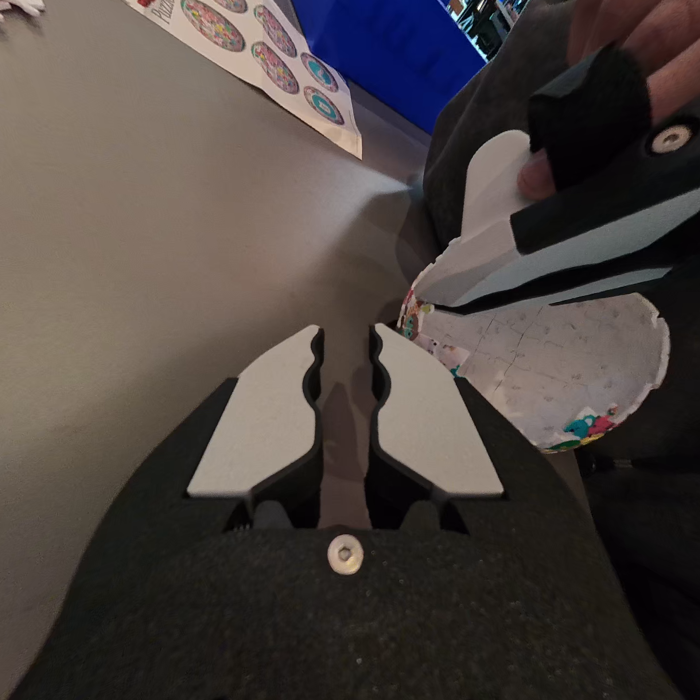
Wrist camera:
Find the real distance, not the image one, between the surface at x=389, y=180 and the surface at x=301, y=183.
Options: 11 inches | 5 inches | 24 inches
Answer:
5 inches
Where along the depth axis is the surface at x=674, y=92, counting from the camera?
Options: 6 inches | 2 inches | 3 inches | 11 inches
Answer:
3 inches
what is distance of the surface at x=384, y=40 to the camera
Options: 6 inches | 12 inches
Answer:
12 inches
